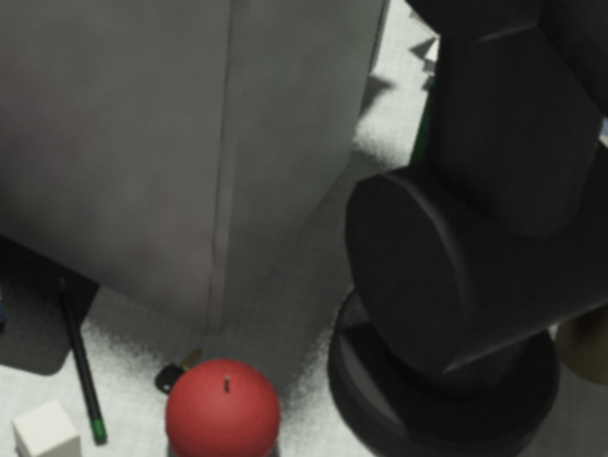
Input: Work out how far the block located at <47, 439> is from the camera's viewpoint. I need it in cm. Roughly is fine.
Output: Close to 53 cm.
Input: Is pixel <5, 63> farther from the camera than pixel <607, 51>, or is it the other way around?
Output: Pixel <5, 63> is the more distant one.
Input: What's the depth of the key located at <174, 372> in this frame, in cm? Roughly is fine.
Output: Estimated at 60 cm.
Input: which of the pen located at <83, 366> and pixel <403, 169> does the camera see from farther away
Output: The farther one is the pen located at <83, 366>.
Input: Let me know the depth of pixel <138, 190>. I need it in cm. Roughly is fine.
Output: Its depth is about 56 cm.
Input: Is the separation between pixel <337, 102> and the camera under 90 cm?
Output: Yes
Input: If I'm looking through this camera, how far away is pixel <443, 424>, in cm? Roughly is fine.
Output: Somewhere near 56 cm.
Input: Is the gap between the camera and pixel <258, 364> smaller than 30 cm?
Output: No
